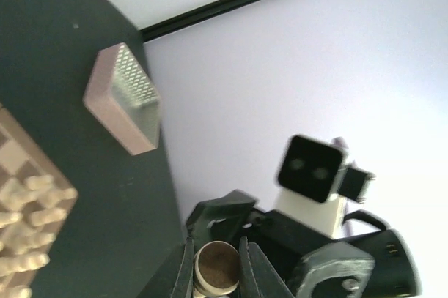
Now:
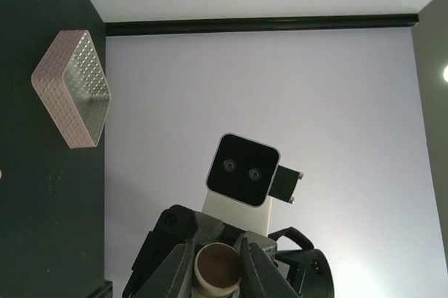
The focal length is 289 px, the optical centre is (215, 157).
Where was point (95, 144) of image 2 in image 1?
[155, 146]
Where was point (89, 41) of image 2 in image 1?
[128, 52]
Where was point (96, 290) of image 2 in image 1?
hidden
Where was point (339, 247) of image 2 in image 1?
[433, 204]
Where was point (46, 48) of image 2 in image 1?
[91, 70]
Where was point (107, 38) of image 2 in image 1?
[145, 44]
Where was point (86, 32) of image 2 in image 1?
[123, 45]
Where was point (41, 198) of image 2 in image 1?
[117, 205]
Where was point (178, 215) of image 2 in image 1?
moved
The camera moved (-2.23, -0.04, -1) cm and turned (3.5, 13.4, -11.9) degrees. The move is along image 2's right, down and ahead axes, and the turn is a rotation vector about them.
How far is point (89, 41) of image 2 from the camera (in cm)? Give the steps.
In image 1: (128, 52)
Lens distortion: small
Without the rotation = (128, 52) rotated by (-3.5, -13.4, 11.9) degrees = (75, 39)
Shift in x = 75 - 89 = -14 px
Pixels from centre = 75 - 215 = -140 px
Depth = (focal length * move right - pixels from centre * move ahead) / shift = (289 * (-2.23) - (-140) * (-1)) / (-14) = (-644.47 - 140) / (-14) = -784.47 / (-14) = 56.0 cm
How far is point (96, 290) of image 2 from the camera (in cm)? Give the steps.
In image 1: hidden, so can't triangulate
Depth: about 67.4 cm
